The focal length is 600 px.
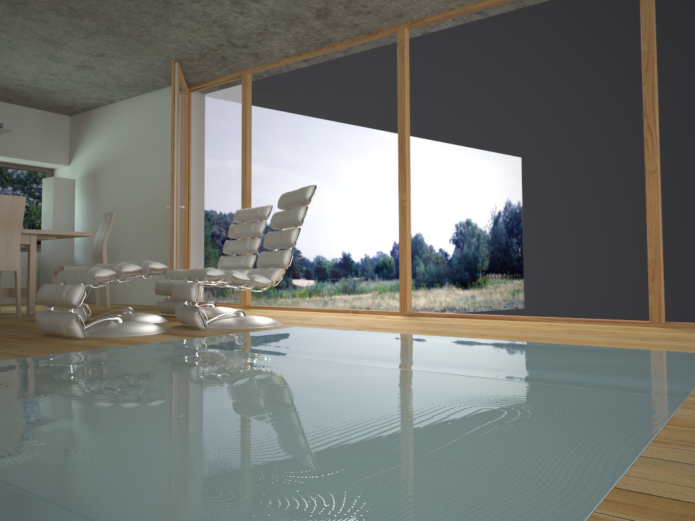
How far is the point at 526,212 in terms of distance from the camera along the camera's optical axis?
440cm

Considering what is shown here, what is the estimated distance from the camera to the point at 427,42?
495 cm

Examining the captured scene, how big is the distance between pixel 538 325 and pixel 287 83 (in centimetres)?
337

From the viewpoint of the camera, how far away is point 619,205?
402 centimetres

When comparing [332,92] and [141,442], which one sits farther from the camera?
[332,92]

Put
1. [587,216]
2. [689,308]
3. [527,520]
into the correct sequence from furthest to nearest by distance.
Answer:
1. [587,216]
2. [689,308]
3. [527,520]

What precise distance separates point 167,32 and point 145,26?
0.20 m

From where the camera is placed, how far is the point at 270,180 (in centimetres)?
595

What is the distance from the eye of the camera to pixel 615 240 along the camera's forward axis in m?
4.03

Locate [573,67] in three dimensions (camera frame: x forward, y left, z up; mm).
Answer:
(4238, -1590, 1233)

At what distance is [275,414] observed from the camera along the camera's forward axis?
153 cm

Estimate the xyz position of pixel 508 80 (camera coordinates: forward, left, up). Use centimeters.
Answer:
(452, -121, 122)

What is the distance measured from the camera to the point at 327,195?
18.1 ft

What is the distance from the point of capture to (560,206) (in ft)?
14.0

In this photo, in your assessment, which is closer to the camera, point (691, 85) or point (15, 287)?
point (691, 85)

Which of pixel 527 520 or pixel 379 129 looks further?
pixel 379 129

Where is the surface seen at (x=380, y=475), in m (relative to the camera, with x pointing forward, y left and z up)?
(1.06, -0.06, -0.41)

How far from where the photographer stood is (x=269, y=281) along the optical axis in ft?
13.0

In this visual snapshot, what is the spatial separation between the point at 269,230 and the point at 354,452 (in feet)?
15.8

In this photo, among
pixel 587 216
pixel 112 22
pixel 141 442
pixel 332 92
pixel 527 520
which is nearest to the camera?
pixel 527 520

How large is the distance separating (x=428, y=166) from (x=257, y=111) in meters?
2.10

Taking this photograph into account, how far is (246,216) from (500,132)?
240 cm

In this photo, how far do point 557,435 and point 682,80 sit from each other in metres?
3.34
